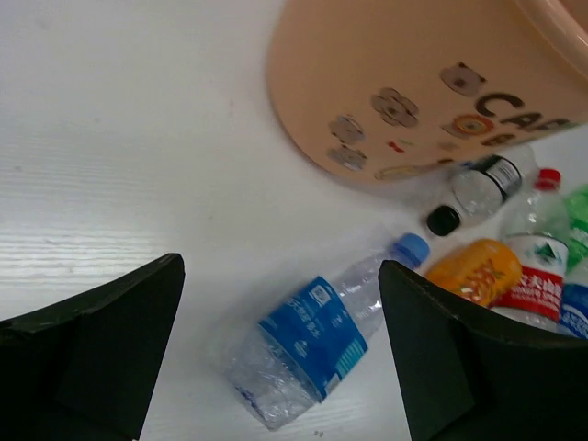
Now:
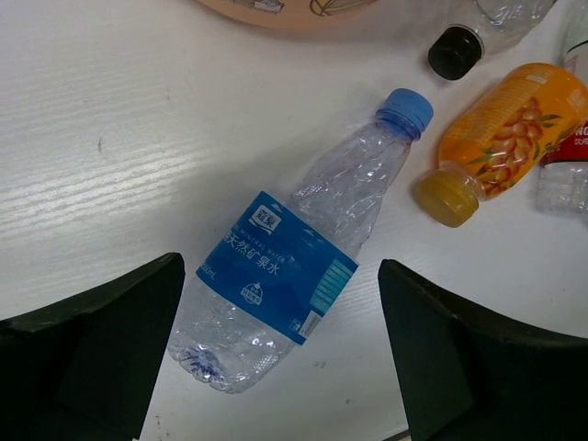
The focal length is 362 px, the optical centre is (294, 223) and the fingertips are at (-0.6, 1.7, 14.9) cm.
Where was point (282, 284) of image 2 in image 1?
[320, 347]
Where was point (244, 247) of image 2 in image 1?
[302, 312]
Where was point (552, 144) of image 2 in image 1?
[500, 291]
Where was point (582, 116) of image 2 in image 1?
[516, 278]
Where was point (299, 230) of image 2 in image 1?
[338, 309]
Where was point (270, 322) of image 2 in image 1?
[309, 374]
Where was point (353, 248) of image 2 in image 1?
[367, 334]
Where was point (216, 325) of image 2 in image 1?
[272, 367]
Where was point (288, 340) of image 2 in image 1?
[317, 393]
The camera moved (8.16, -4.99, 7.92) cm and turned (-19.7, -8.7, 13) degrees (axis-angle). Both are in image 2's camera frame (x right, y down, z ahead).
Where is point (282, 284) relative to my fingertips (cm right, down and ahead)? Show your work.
Match in image 1: (320, 347)
Lens distortion: small
With the camera's turn undone = (320, 347) rotated by (19.7, 8.7, -13) degrees = (386, 205)
Disparity in x = 386 - 282 = 104 px
Pixels from centre = 386 - 294 = 92 px
Depth = (focal length * move right - pixels from centre * move ahead) / disparity = (362 * 8.16 - 92 * 7.92) / 104 = (2953.92 - 728.64) / 104 = 2225.28 / 104 = 21.4 cm
Right of the camera = (x - centre x) * depth / focal length = (282 - 294) * 21.4 / 362 = -0.7 cm
Down from the camera = (y - centre y) * depth / focal length = (284 - 223) * 21.4 / 362 = 3.6 cm
From the fingertips = (right, down, depth) - fingertips = (-0.7, 3.6, 21.4) - (-0.6, 1.7, 14.9) = (-0.1, 1.9, 6.5) cm
Between the fingers? no
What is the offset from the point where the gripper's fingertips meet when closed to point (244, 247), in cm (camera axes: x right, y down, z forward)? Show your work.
Match in image 1: (302, 312)
Lens distortion: small
With the camera's turn undone = (302, 312) rotated by (19.7, 8.7, -13) degrees = (363, 177)
Disparity in x = 363 - 244 = 119 px
Pixels from centre = 363 - 294 = 69 px
Depth = (focal length * move right - pixels from centre * move ahead) / disparity = (362 * 8.16 - 69 * 7.92) / 119 = (2953.92 - 546.48) / 119 = 2407.44 / 119 = 20.2 cm
Right of the camera = (x - centre x) * depth / focal length = (244 - 294) * 20.2 / 362 = -2.8 cm
Down from the camera = (y - centre y) * depth / focal length = (247 - 223) * 20.2 / 362 = 1.3 cm
From the fingertips = (right, down, depth) - fingertips = (-2.8, 1.3, 20.2) - (-0.6, 1.7, 14.9) = (-2.2, -0.4, 5.3) cm
Between the fingers? no
